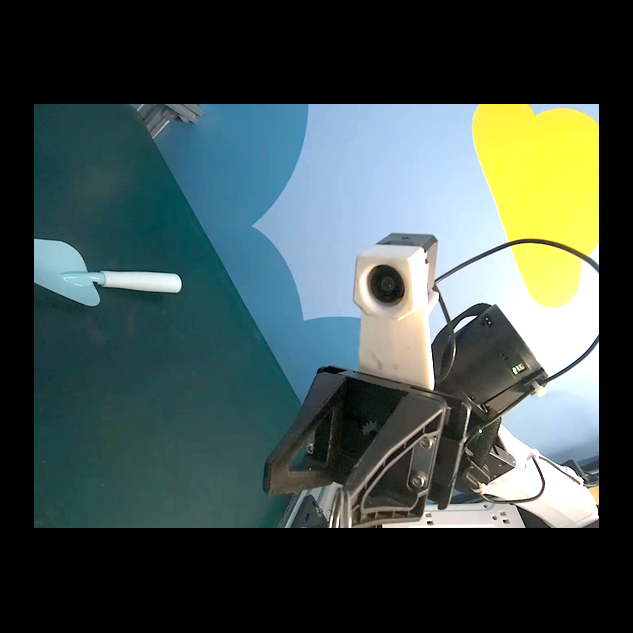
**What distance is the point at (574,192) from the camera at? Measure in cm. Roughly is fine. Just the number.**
55

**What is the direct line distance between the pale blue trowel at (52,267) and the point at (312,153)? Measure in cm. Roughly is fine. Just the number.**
47

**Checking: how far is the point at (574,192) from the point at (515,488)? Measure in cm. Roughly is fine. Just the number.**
51

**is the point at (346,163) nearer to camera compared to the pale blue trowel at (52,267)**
no

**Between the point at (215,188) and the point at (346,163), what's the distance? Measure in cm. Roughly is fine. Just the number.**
27

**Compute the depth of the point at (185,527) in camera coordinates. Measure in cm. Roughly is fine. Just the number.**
32

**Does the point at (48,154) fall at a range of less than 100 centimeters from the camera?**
yes

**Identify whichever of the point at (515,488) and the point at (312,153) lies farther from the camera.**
point at (312,153)

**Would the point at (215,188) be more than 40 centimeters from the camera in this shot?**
yes

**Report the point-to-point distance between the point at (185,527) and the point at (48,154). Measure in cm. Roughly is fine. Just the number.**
45

